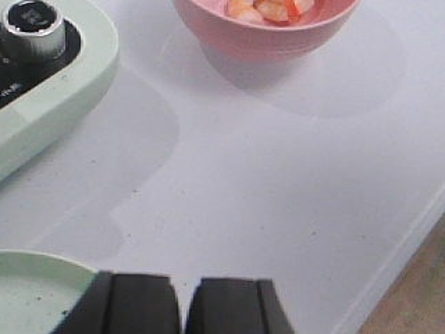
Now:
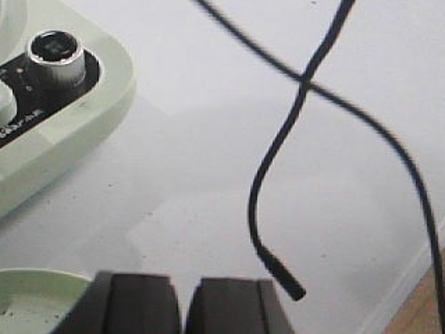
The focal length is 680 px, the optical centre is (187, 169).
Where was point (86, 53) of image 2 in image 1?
[66, 23]
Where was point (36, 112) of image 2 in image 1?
[14, 86]
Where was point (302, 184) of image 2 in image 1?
[291, 159]
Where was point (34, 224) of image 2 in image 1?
[13, 203]
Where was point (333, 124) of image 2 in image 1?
[322, 96]
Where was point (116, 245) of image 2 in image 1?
[99, 224]
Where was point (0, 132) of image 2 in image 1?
out of view
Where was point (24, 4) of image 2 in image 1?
out of view
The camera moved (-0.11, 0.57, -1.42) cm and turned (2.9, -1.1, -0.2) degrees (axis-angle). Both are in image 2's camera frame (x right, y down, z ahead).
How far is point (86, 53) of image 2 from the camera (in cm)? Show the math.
Match in image 1: (66, 23)
Lens distortion: small
Corrected for the turn = (66, 23) rotated by (-2.9, 1.1, 0.2) degrees = (81, 59)
Parallax in y = 59 - 53 = 6 px, too small to triangulate
Estimated depth ≈ 41.5 cm
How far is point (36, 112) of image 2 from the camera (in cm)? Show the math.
Match in image 1: (14, 86)
Lens distortion: small
Corrected for the turn = (14, 86) rotated by (-2.9, 1.1, 0.2) degrees = (29, 120)
Parallax in y = 120 - 112 = 8 px, too small to triangulate
Estimated depth ≈ 38.1 cm
